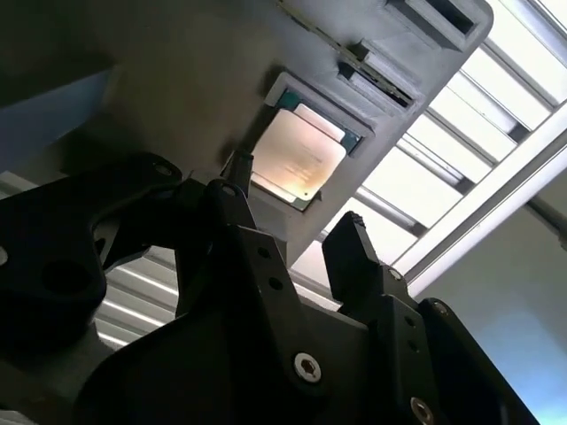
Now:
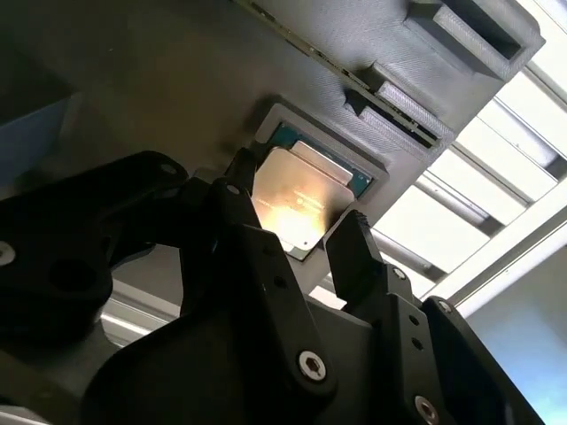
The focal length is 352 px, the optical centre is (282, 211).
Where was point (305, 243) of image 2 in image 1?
[305, 193]
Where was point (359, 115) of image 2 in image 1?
[349, 82]
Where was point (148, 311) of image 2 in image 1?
[166, 265]
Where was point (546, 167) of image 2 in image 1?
[508, 133]
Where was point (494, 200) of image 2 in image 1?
[465, 161]
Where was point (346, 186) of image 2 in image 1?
[340, 143]
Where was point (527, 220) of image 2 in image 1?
[493, 179]
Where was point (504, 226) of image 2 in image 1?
[475, 184]
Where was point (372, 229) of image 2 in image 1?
[362, 187]
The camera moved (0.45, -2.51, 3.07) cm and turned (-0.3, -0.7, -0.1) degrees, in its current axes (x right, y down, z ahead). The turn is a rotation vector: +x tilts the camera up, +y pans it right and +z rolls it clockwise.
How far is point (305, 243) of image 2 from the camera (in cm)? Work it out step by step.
In image 1: (305, 193)
Lens distortion: small
With the camera's turn undone = (305, 193) rotated by (0.3, 0.7, 0.1) degrees = (309, 191)
Parallax in y = 191 − 243 = -52 px
Pixels from centre = 191 − 211 = -20 px
Depth = (focal length × move down − pixels from centre × move ahead) / parallax = (352 × (-2.51) − (-20) × 3.07) / (-52) = (-883.52 − (-61.4)) / (-52) = -822.12 / (-52) = 15.8 cm
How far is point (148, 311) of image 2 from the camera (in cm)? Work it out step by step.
In image 1: (166, 265)
Lens distortion: small
With the camera's turn undone = (166, 265) rotated by (0.3, 0.7, 0.1) degrees = (171, 263)
Parallax in y = 263 − 311 = -48 px
Pixels from centre = 263 − 211 = 52 px
Depth = (focal length × move down − pixels from centre × move ahead) / parallax = (352 × (-2.51) − 52 × 3.07) / (-48) = (-883.52 − 159.64) / (-48) = -1043.16 / (-48) = 21.7 cm
